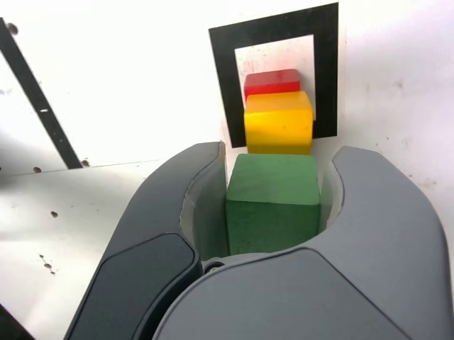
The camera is 9.4 in above the table.
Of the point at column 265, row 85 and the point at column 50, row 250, the point at column 50, row 250 is lower.
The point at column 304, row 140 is 3.1 in above the table.
